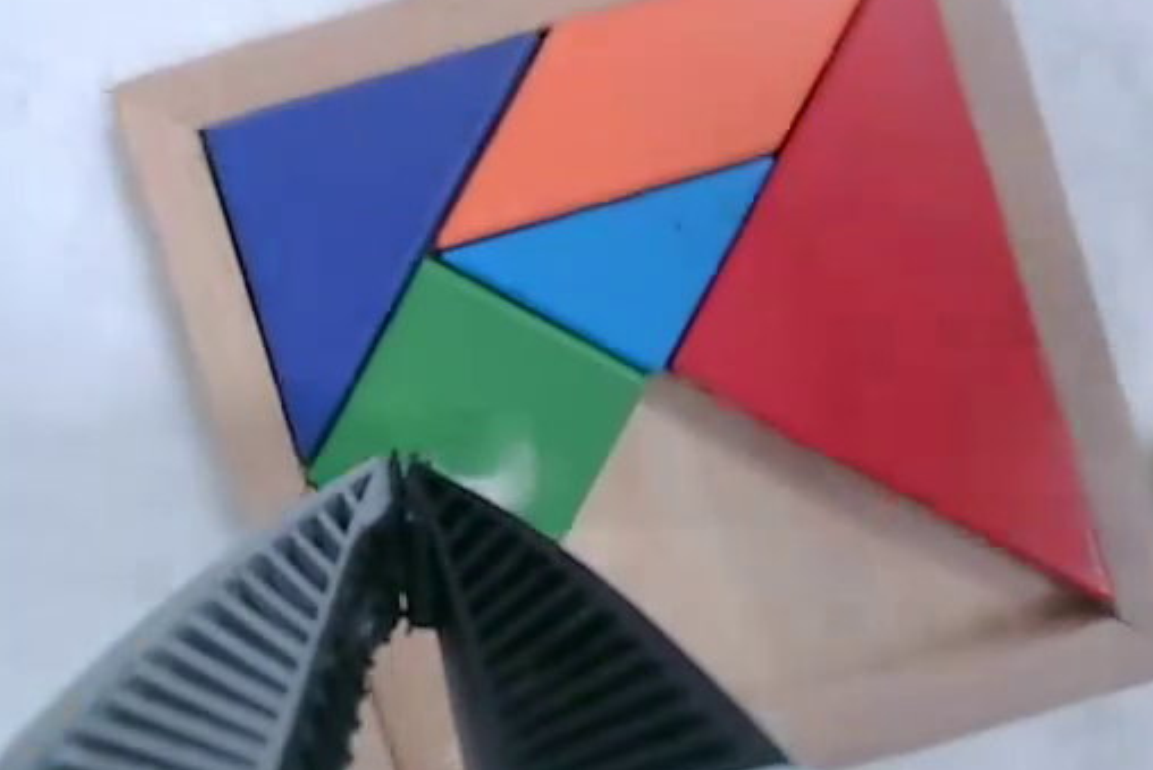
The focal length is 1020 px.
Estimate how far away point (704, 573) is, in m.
0.152
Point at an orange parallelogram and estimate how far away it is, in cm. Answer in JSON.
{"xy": [682, 82], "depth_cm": 14.5}
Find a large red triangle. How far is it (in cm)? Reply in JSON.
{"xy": [881, 264], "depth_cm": 14.5}
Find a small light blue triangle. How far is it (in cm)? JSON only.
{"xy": [613, 264], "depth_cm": 14.4}
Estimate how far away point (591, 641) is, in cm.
9.7
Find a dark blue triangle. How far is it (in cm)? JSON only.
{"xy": [339, 210], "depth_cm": 14.5}
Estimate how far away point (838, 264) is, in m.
0.145
